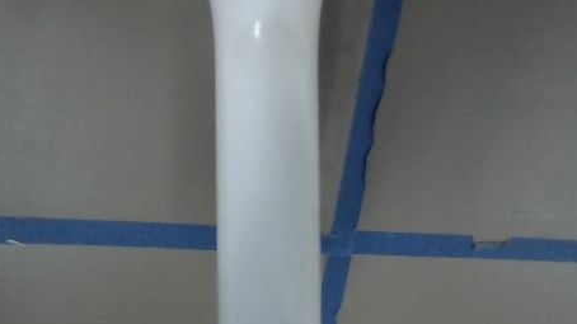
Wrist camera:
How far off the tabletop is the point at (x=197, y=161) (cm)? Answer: ~0.0 cm
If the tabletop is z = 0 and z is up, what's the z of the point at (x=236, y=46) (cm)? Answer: ~6.1 cm
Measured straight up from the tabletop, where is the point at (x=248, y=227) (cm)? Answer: ~7.4 cm
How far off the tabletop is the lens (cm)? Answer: ~19.5 cm
